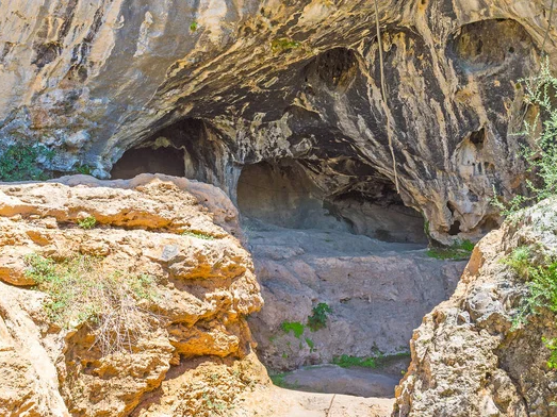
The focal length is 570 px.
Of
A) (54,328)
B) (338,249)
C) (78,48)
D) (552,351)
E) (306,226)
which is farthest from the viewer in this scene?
(306,226)

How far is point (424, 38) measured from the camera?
29.5 feet

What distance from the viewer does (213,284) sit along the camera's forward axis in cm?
592

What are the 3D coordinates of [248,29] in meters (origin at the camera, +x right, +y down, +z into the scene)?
(-0.43, -2.57, 8.12)

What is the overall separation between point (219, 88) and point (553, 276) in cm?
690

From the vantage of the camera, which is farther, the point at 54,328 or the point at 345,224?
the point at 345,224

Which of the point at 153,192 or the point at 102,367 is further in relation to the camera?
the point at 153,192

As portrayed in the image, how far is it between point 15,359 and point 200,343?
2845 millimetres

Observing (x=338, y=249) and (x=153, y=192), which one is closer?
(x=153, y=192)

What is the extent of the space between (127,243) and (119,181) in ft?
3.60

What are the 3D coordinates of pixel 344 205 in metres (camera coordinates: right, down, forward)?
(1.62, -0.07, 13.91)

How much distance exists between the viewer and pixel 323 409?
5.96 m

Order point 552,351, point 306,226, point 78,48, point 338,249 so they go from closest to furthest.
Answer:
point 552,351 → point 78,48 → point 338,249 → point 306,226

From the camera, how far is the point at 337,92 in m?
10.4

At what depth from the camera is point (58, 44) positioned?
7.79 metres

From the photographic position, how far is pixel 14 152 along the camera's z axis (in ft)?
26.3

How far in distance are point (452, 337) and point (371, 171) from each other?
9041 mm

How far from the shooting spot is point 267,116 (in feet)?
35.9

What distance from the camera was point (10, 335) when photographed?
327cm

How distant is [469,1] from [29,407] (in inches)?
300

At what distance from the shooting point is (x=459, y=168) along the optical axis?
10.3m

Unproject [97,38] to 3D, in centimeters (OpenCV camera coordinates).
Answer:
(-247, -232, 777)

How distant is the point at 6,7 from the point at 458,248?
8.68m
